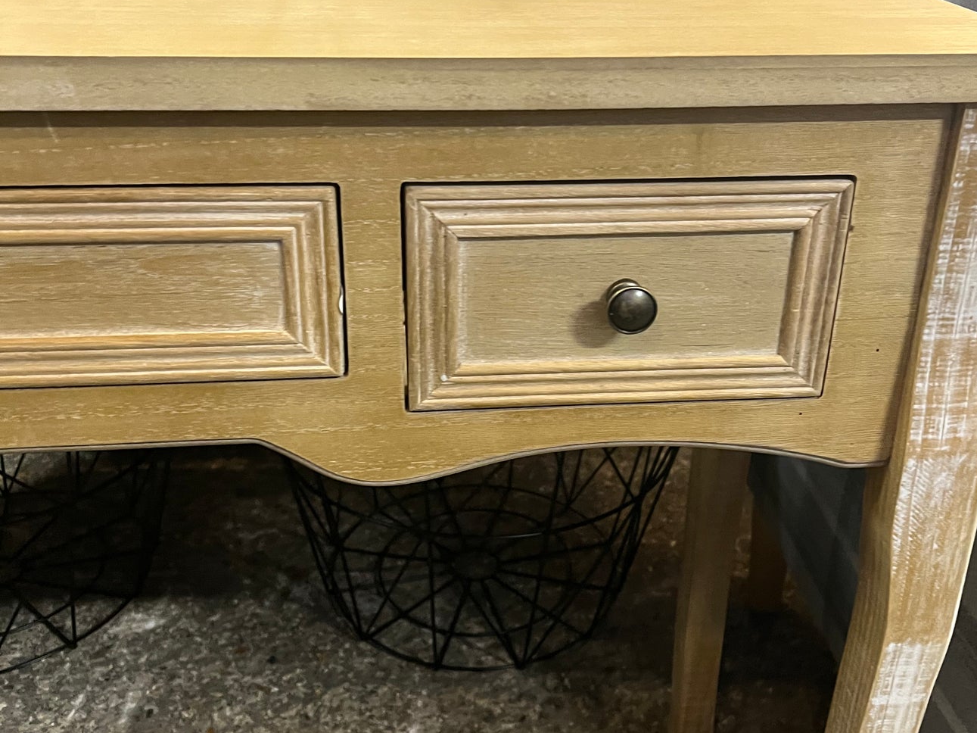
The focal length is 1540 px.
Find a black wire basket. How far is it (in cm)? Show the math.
Location: (483, 552)
Opposite edges: (322, 578), (646, 525)
Apparent size = sqrt((646 - 322)^2 + (578 - 525)^2) = 328 px
Physical size: about 33.5 cm
Distance = focal length * physical size / apparent size = 1540 * 33.5 / 328 = 157.3 cm
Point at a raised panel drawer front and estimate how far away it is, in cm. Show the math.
Location: (598, 239)
Opposite edges: (410, 305), (838, 275)
Apparent size = sqrt((838 - 410)^2 + (305 - 275)^2) = 429 px
Physical size: about 24.2 cm
Distance = focal length * physical size / apparent size = 1540 * 24.2 / 429 = 86.9 cm
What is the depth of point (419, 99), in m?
0.798
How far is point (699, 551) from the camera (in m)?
1.222
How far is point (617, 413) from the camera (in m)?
0.894
